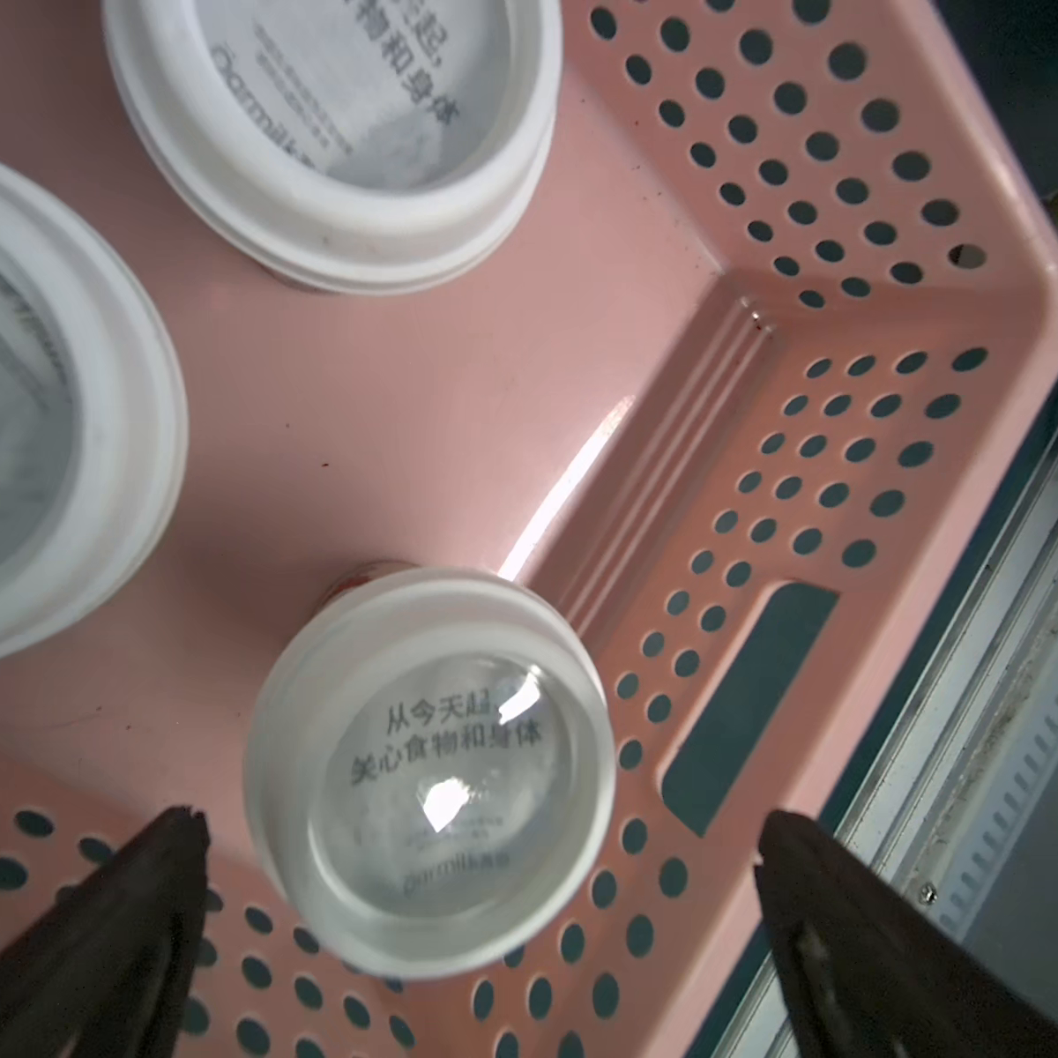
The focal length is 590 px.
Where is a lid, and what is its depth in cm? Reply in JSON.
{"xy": [427, 777], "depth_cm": 10.9}
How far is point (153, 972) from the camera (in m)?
0.084
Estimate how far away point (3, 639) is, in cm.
8.5
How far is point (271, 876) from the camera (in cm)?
10.2
